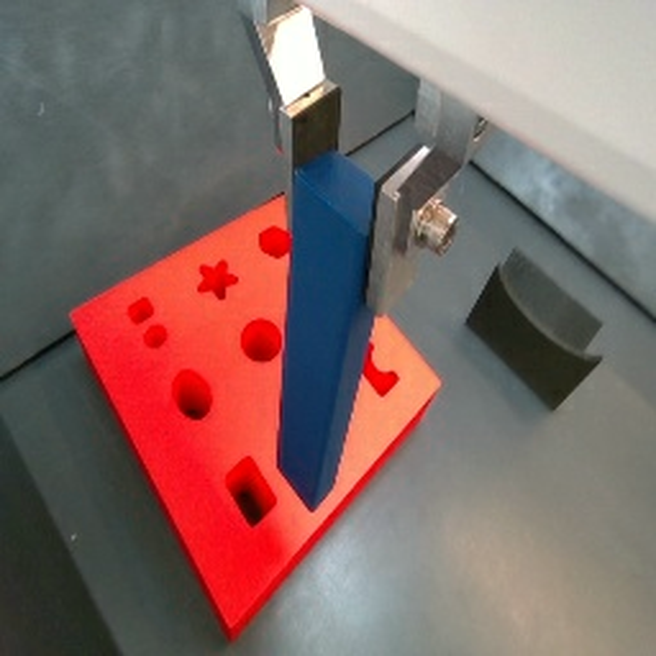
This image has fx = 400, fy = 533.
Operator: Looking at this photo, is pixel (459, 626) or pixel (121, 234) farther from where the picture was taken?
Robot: pixel (121, 234)
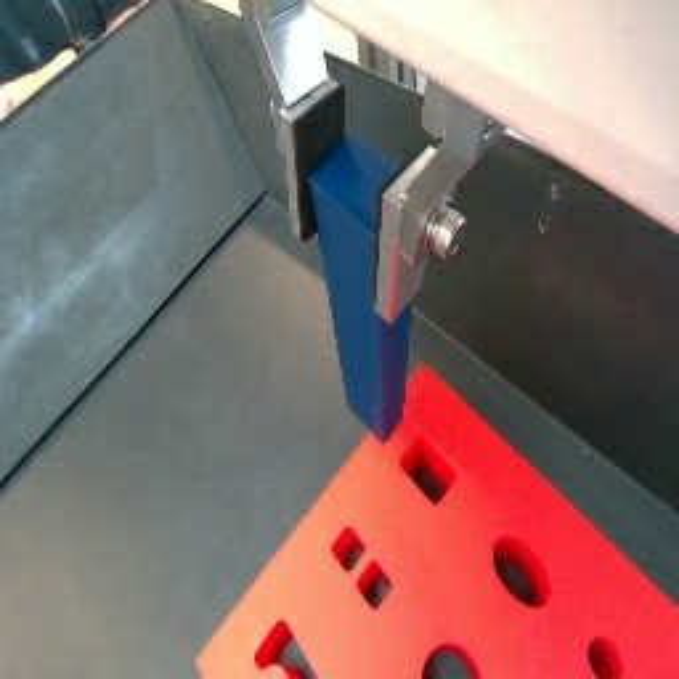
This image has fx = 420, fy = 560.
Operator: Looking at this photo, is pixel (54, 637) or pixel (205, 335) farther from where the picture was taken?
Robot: pixel (205, 335)
